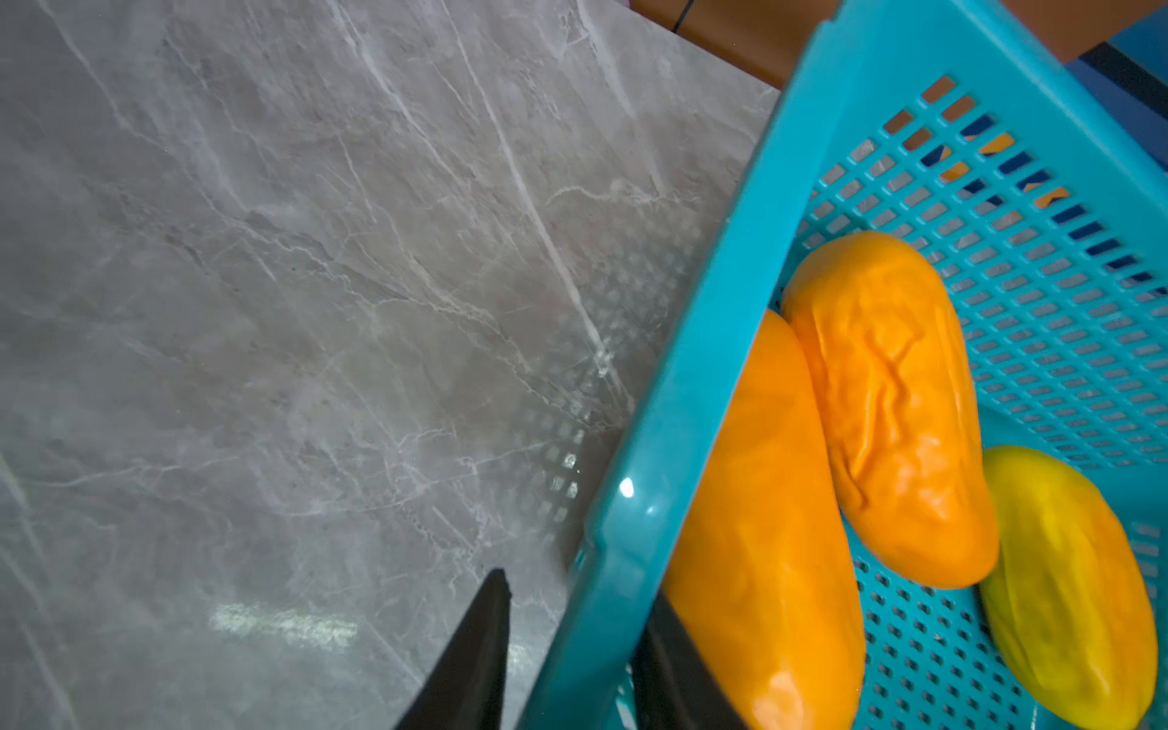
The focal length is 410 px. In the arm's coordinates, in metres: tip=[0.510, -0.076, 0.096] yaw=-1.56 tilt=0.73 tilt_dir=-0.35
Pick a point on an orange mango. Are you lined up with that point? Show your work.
Orange mango: pixel (765, 537)
Spot straight below the gripper: (572, 589)
Offset right in the picture: about 0.061 m
Offset up in the picture: about 0.006 m
Picture right, in the arm's axes = (cos(yaw), sin(yaw)) = (cos(-1.56), sin(-1.56)) = (0.011, -1.000)
Picture up, in the arm's axes = (-sin(yaw), cos(yaw)) = (1.000, 0.011)
Move = offset right * picture right + offset up * picture up = 0.061 * (0.011, -1.000) + 0.006 * (1.000, 0.011) = (0.007, -0.061) m
Goal = tip + move = (0.510, -0.076) + (0.007, -0.061) = (0.517, -0.137) m
Length of the move = sqrt(0.007^2 + (-0.061)^2) = 0.061 m
Lined up (within 0.02 m)? 0.061 >= 0.02, so no
